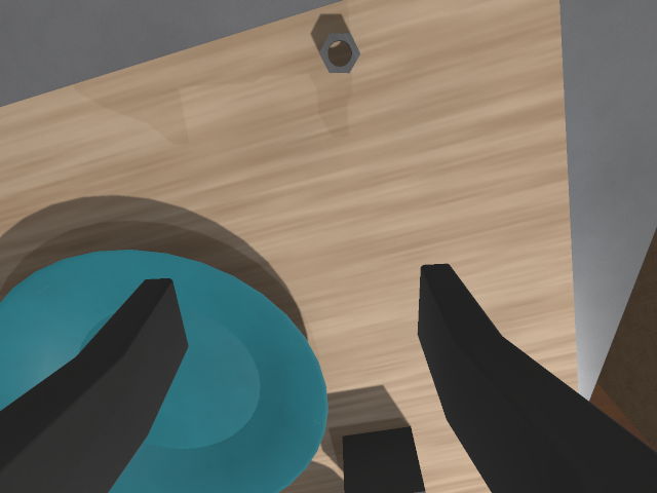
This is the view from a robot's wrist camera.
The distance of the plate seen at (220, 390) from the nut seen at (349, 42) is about 0.215 m.
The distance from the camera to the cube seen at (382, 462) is 0.262 m.
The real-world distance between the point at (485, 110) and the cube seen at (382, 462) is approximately 0.214 m.
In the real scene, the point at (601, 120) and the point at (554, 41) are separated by 0.046 m, point to point.
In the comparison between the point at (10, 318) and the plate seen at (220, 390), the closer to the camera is the point at (10, 318).
